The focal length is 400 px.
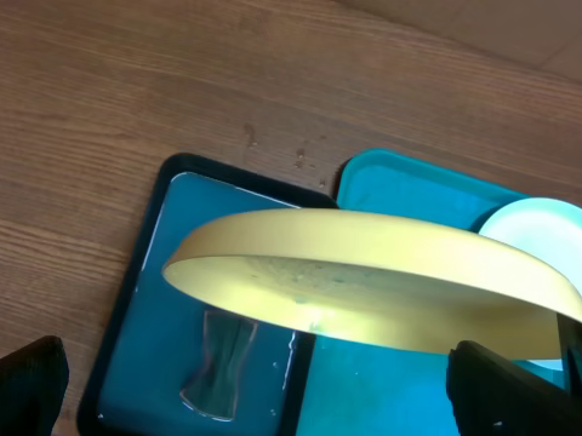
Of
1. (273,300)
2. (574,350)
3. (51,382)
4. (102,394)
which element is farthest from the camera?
(102,394)

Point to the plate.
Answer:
[378, 274]

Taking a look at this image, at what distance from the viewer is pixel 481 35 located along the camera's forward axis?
1.716 ft

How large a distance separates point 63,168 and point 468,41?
1.706 feet

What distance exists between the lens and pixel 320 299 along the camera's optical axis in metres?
0.24

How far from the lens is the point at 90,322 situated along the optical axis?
35.9cm

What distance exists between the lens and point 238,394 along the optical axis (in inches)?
14.55

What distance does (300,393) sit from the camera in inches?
14.93

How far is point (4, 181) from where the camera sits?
367mm

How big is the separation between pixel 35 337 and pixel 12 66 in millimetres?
285

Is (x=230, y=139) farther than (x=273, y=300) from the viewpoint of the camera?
Yes

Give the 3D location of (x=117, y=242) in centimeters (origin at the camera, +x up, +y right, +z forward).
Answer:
(-2.5, -17.4, 38.0)

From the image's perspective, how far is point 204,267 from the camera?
199 mm

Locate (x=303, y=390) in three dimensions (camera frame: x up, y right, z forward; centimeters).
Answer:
(-16.6, 1.2, 38.0)

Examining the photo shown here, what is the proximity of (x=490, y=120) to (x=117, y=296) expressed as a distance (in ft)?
1.59

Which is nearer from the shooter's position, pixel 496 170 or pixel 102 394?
pixel 102 394

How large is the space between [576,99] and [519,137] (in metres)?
0.11

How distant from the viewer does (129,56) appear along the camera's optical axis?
42.6 cm
